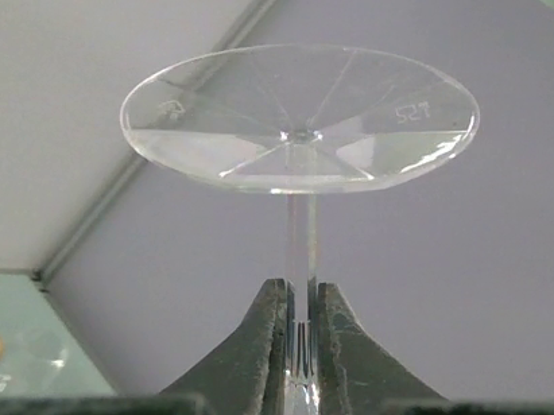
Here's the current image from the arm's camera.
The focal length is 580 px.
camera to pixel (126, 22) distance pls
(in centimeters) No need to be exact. The depth is 88 cm.
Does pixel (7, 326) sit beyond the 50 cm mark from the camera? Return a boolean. true
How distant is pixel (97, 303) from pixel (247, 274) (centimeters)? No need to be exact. Best guess: 31 cm.
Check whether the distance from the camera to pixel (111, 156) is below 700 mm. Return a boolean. false
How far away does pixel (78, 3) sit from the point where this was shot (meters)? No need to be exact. About 0.80 m.
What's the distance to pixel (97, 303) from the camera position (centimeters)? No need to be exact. Roughly 111 cm.
